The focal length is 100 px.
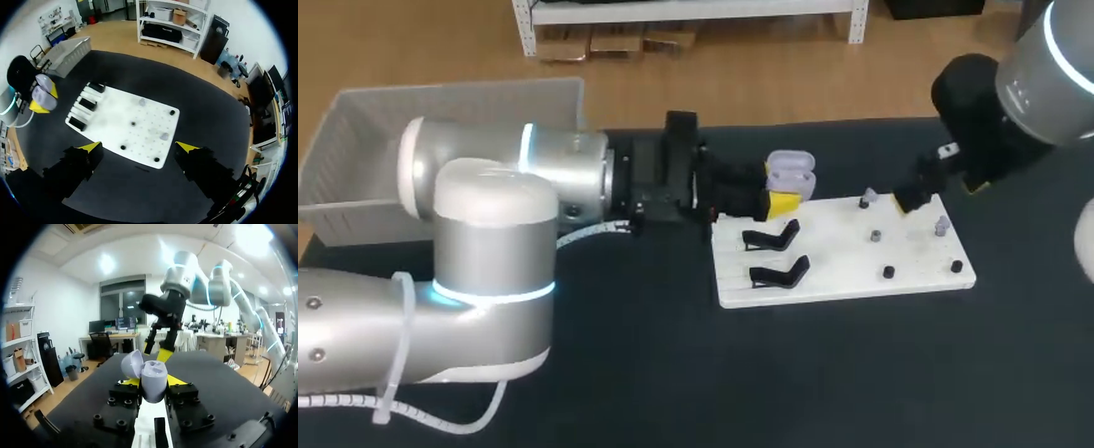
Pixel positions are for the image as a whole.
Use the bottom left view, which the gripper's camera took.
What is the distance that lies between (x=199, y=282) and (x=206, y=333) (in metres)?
1.56

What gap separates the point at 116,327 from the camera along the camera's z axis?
2567mm

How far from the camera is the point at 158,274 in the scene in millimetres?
2649

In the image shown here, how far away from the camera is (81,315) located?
2258 millimetres

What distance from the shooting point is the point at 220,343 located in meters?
1.31

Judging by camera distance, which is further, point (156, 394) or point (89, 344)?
point (89, 344)

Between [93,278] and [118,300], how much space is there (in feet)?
3.90

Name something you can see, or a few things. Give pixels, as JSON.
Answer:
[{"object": "lavender earbud case", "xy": [153, 371]}]

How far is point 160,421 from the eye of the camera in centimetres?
12.7

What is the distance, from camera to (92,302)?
2.71 m

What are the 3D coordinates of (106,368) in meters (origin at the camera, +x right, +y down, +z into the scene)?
(-0.248, 0.158, 0.453)

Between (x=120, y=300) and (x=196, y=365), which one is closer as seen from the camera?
(x=196, y=365)

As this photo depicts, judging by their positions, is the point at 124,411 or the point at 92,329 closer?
the point at 124,411

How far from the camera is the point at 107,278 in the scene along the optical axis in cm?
245.3

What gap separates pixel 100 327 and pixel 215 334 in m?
2.85

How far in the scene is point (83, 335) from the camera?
7.868 ft

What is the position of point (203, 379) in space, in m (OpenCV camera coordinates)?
(0.190, 0.158, 0.316)

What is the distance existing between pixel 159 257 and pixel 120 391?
248.0cm
